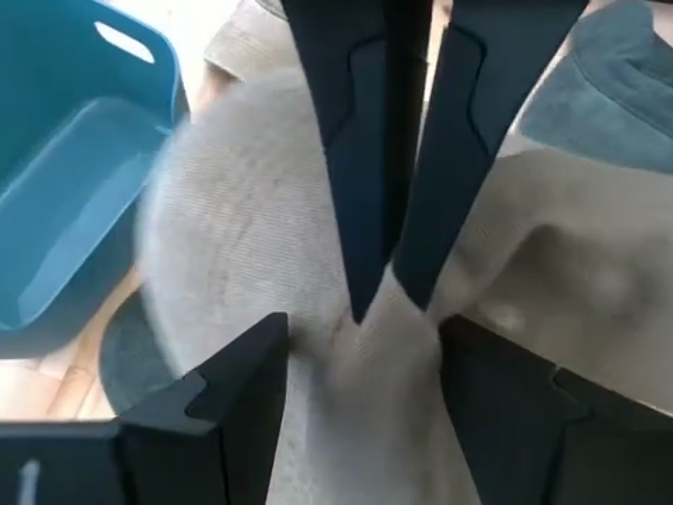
The beige hat at pixel (607, 268), the teal bin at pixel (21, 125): which is nearer to the fingertips? Answer: beige hat
the move, not forward, that aims the claw at the grey hat at pixel (630, 110) in centimetres? Digits only. Positive means right and up. Answer: [+24.2, +4.3]
How far is it, along the gripper's heading, from the fingertips to the grey hat at pixel (630, 110) in centimetres? Digits only. Answer: 29.5
